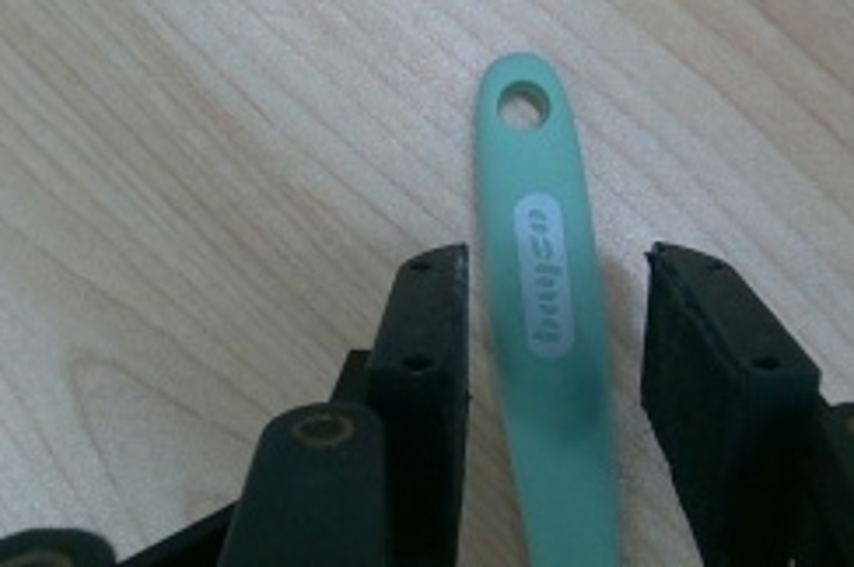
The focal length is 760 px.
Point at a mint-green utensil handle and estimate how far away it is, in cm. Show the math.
Location: (544, 292)
Endpoints: (500, 375), (608, 361)
Size in the image = √((608 − 500)² + (375 − 361)²) = 109 px
Physical size ≈ 1.6 cm
Depth = focal length × physical size / size in the image = 760 × 1.6 / 109 = 11.2 cm
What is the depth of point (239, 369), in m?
0.119
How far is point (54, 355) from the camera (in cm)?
11.8
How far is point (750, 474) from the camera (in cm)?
7.4
